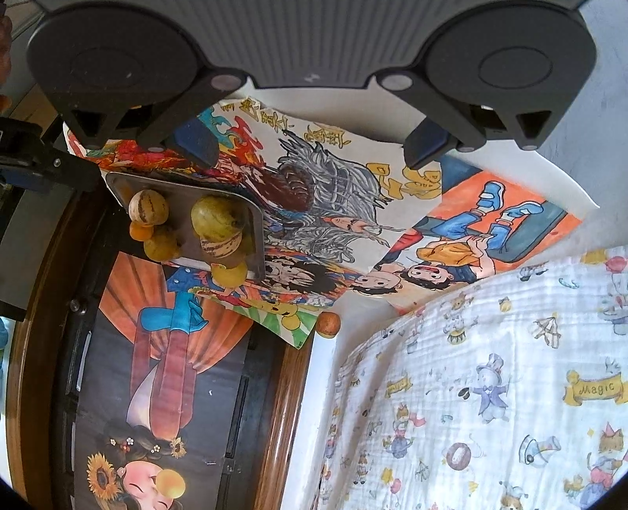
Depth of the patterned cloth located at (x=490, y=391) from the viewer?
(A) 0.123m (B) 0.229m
(B) 0.229m
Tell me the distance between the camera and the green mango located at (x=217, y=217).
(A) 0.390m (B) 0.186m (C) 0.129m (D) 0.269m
(D) 0.269m
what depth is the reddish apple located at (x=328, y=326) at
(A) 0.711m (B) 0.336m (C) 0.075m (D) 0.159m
(A) 0.711m
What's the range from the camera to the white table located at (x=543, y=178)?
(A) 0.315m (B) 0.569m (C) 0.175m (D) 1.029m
(C) 0.175m
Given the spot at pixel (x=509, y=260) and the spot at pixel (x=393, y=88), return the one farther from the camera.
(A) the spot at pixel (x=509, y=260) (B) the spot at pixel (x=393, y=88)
(A) the spot at pixel (x=509, y=260)
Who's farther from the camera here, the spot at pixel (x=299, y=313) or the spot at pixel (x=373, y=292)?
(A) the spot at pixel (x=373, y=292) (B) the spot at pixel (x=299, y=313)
(B) the spot at pixel (x=299, y=313)
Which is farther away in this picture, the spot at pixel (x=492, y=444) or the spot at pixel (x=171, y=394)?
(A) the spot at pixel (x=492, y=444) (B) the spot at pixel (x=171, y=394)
(B) the spot at pixel (x=171, y=394)
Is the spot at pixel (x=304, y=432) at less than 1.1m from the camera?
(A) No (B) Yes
(B) Yes
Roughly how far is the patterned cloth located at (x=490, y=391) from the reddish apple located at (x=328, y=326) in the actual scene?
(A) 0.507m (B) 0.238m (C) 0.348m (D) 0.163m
(A) 0.507m
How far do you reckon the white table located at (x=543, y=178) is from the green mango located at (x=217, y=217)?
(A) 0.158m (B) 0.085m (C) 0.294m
(C) 0.294m
